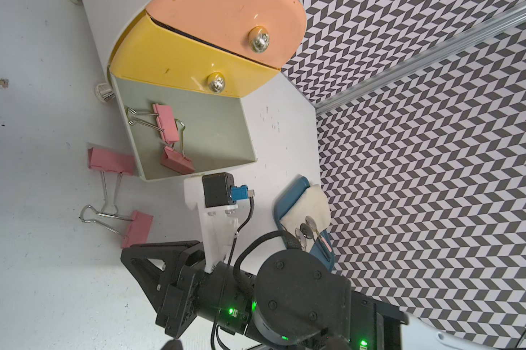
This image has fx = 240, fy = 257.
If a pan meant to centre the pink clip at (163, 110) went the right way but far too far, which edge of the view would the pink clip drift toward, left or right?
Options: left | right
=> right
Is the pink clip closer to the right or left edge of the photo?
Options: left | right
=> left
